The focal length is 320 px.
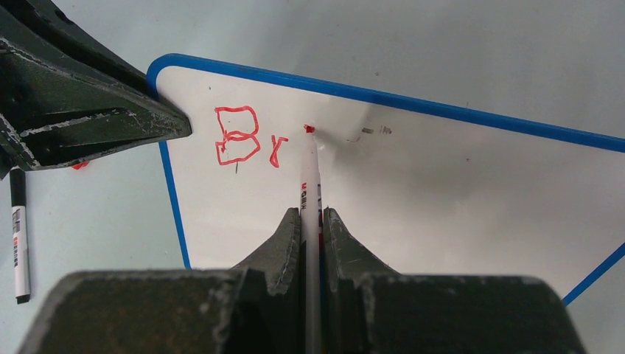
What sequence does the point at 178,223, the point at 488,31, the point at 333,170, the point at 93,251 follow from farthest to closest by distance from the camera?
the point at 488,31, the point at 93,251, the point at 178,223, the point at 333,170

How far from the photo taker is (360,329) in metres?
0.034

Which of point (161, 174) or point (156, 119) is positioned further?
point (161, 174)

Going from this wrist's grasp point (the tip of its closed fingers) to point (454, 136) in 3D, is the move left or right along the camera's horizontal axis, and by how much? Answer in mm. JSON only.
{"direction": "right", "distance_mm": 72}

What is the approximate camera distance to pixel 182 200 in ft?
0.753

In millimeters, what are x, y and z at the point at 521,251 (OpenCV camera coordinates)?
(128, 46, 195)

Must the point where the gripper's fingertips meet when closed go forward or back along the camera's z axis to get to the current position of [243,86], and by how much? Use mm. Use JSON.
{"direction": "forward", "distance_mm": 19}

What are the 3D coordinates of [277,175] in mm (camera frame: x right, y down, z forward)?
(-24, -2, 202)

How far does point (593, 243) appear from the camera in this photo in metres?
0.181

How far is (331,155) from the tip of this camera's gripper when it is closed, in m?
0.046

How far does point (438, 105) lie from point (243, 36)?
0.959 feet

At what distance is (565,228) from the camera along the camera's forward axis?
17.9 cm

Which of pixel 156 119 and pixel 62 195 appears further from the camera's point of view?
pixel 62 195

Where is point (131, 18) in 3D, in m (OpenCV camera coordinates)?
(-0.225, -0.196, 0.384)

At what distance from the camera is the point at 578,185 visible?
16.2cm

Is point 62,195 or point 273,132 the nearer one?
point 273,132

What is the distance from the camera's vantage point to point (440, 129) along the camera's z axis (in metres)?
0.161

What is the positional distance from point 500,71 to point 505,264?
236 millimetres

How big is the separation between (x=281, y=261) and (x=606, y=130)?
40.1cm

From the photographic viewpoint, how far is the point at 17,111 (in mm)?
150

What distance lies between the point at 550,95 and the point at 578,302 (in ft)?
0.683

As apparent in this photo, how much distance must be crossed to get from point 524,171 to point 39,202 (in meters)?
0.444

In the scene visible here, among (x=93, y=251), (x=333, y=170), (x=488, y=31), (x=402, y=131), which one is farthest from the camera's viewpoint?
(x=488, y=31)

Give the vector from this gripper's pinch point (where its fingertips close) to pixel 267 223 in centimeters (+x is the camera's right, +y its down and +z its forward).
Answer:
(-3.4, 1.6, 8.0)

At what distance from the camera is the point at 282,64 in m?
0.361

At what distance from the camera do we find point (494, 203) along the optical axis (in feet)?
0.586

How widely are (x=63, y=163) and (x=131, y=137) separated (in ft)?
0.118
